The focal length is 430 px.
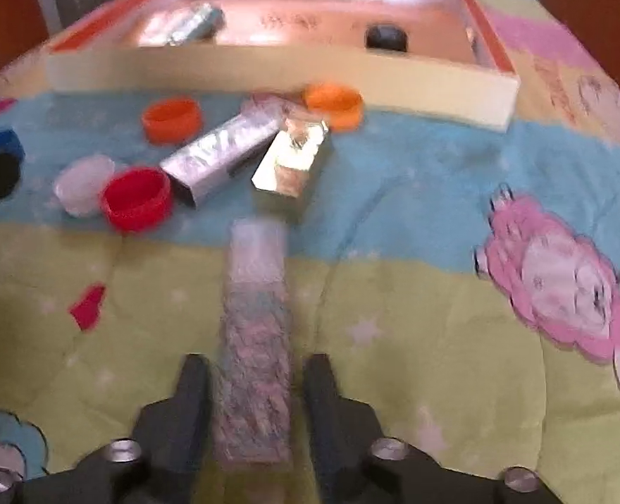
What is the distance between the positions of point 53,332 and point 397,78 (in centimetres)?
20.0

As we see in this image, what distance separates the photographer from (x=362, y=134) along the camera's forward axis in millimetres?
212

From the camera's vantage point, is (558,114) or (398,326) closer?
(398,326)

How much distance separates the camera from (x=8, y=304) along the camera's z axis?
0.462 ft

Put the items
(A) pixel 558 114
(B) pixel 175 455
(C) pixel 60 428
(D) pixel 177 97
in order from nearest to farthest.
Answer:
1. (B) pixel 175 455
2. (C) pixel 60 428
3. (D) pixel 177 97
4. (A) pixel 558 114

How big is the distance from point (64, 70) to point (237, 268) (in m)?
0.216

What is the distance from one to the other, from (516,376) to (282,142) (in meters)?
0.128

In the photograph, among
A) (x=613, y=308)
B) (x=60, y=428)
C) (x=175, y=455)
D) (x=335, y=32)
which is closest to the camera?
(x=175, y=455)

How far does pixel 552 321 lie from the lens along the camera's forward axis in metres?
0.141

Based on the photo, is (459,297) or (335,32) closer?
(459,297)

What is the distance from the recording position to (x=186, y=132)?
0.207 meters

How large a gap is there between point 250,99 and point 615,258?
0.674 feet

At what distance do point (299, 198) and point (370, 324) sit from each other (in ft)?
0.177

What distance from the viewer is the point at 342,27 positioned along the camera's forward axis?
30.1 centimetres

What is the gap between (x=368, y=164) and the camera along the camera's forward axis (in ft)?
0.642

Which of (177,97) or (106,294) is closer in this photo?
(106,294)

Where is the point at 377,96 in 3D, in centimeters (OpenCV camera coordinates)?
(3.8, -8.4, 22.5)

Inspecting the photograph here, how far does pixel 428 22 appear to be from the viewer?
320mm

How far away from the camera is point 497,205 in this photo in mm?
180

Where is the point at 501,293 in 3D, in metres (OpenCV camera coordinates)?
(0.071, 0.015, 0.149)

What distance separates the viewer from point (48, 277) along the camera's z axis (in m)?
0.151

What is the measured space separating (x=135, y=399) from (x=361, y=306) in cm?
7.9

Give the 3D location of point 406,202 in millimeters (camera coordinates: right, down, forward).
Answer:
(41, -21, 179)
